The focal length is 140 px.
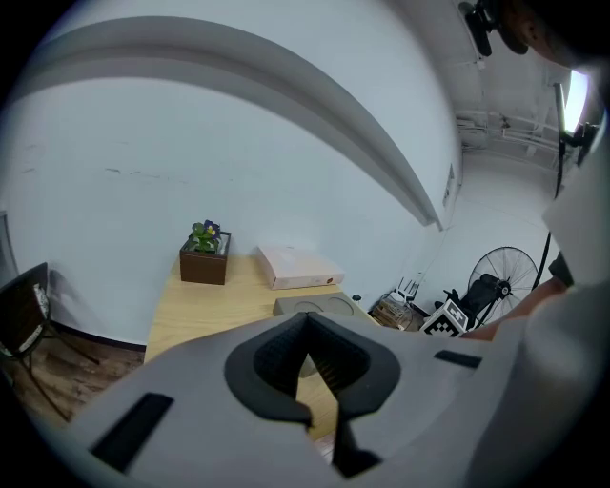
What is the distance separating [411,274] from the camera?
1.98m

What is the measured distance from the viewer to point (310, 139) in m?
0.53

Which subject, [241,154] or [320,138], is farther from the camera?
[320,138]

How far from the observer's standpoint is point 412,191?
3.437 ft

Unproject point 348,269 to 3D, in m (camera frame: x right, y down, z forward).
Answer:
(0.304, 0.181, 1.003)

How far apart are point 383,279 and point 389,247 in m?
0.43

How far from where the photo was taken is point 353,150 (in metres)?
0.65

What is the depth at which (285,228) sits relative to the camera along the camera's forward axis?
2.102 feet

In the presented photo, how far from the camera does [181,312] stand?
0.800 feet

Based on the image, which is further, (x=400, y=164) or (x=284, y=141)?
(x=400, y=164)

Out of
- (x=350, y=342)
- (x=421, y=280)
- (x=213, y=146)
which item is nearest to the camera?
(x=350, y=342)

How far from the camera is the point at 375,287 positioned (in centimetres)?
137.9

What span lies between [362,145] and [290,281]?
30.46 inches

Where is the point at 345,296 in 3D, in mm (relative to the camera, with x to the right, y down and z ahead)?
(128, 172, 443)

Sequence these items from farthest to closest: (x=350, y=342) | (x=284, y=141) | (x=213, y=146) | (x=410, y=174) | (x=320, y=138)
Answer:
(x=410, y=174)
(x=320, y=138)
(x=284, y=141)
(x=213, y=146)
(x=350, y=342)

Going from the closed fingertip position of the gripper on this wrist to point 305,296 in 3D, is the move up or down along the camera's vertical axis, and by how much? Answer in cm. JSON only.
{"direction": "down", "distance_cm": 9.3}

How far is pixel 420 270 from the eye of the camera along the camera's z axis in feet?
6.92

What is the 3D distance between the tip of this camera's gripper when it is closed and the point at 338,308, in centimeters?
31.3

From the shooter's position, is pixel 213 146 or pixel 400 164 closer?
pixel 213 146

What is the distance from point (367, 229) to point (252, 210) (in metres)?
0.75

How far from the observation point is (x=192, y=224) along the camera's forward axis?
0.44m

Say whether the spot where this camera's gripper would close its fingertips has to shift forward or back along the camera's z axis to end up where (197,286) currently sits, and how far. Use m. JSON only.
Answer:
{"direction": "forward", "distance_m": 0.224}

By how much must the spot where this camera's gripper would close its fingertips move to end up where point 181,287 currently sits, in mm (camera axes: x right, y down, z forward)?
(-338, 62, 194)

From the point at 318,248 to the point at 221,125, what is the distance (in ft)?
2.29

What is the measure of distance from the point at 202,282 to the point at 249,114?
0.58m

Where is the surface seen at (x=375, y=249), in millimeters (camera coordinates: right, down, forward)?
(551, 41, 1084)

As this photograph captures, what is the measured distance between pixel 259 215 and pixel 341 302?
0.44 m
